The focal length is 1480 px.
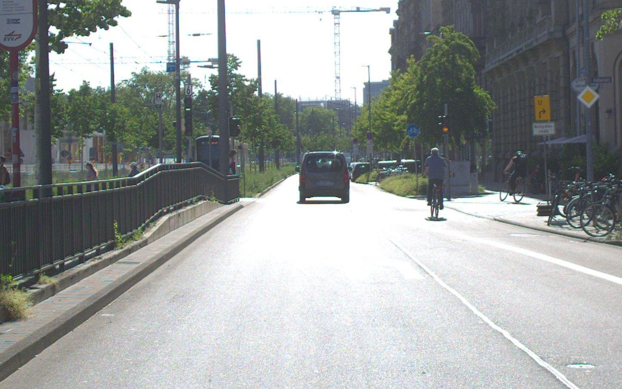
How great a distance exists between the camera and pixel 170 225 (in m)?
25.5

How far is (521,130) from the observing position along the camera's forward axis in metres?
79.3

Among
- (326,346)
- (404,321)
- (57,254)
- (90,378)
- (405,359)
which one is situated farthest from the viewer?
(57,254)

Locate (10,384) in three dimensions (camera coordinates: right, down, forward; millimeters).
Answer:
(-2002, 1259, 9864)

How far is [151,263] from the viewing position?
19234 mm

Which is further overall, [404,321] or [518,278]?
[518,278]

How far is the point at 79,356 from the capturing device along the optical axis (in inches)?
445

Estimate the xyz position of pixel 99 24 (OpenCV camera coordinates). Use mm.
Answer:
(-2638, -2106, 18413)

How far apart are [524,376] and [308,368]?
158 centimetres

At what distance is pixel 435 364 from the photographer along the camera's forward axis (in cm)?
1109

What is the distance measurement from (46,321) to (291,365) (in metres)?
2.65

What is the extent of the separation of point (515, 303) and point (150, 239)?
8.26 m

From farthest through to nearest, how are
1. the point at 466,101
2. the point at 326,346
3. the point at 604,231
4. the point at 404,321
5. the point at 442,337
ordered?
the point at 466,101, the point at 604,231, the point at 404,321, the point at 442,337, the point at 326,346

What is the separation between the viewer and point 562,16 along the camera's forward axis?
6009 cm

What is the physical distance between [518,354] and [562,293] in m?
5.72

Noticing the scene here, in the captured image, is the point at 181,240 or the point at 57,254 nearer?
the point at 57,254

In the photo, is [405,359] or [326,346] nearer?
[405,359]

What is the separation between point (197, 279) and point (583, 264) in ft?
21.5

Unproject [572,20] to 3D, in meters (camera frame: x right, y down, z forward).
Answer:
(10.54, -6.96, 59.27)

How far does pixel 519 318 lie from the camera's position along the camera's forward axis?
14373mm

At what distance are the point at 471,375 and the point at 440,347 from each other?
1.64m

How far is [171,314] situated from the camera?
1443cm

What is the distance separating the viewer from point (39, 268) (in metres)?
14.3
